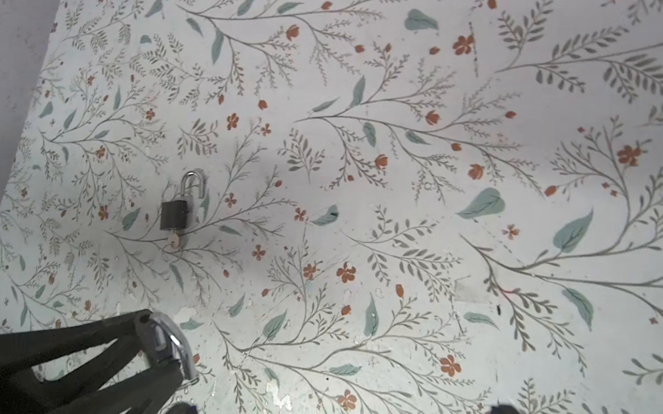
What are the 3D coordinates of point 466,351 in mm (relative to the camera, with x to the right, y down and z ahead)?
(100, 99, 265)

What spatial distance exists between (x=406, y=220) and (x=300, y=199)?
0.338ft

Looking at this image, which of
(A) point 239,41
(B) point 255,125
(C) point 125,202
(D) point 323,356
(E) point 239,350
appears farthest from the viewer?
(C) point 125,202

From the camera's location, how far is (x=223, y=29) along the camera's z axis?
425mm

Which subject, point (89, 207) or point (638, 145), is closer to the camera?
point (638, 145)

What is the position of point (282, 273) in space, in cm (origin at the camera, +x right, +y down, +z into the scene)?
(-4.5, 5.8, 34.3)

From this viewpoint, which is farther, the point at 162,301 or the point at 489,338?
the point at 162,301

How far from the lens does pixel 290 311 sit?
1.090 ft

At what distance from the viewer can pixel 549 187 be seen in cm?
25.9

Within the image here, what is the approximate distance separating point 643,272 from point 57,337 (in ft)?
1.093

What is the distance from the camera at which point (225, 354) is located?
355mm

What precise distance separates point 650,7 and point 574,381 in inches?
9.62

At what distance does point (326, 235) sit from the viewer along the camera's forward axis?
1.081ft

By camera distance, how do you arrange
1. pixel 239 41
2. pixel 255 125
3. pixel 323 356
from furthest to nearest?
pixel 239 41
pixel 255 125
pixel 323 356

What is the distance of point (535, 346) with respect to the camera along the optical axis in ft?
0.811

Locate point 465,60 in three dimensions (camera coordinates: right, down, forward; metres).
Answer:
(0.110, -0.111, 0.301)

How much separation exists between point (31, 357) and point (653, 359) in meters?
0.339

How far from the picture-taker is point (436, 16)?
0.318 m

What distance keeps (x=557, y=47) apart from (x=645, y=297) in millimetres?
174

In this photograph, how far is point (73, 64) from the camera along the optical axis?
544 millimetres

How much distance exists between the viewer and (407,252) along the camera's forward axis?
295mm

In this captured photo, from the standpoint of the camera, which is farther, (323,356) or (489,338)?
(323,356)

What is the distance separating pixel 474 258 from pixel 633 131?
131 mm
